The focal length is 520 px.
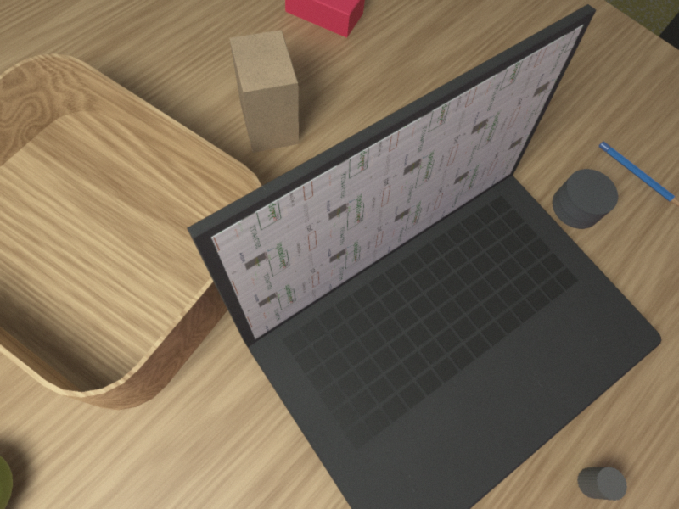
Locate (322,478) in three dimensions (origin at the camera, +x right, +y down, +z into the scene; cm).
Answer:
(-1.4, 18.4, 42.8)

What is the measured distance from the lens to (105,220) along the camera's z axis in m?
0.50

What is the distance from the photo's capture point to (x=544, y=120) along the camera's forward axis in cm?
58.5

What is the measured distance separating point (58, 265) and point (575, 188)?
49.9 cm

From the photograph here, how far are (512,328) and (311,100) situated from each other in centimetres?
32.0

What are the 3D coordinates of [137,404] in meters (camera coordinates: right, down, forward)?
(-0.168, 0.125, 0.433)

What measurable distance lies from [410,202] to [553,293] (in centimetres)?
17.6

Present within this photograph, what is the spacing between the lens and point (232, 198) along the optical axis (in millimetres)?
518

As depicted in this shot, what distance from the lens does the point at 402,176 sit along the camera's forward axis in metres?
0.38

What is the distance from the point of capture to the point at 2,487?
379 millimetres

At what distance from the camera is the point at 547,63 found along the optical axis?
0.38 m

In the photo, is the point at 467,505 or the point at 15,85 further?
the point at 15,85

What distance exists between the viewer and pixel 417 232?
49.2 centimetres

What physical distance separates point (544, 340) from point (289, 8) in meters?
0.46

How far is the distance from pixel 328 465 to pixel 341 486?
1.9cm

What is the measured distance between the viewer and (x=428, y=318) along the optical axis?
1.551 feet

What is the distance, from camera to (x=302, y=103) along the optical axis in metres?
0.57

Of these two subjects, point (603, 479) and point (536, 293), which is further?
point (536, 293)

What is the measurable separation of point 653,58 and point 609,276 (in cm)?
30.7

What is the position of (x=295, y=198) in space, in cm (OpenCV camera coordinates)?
(-2.6, -3.4, 31.3)
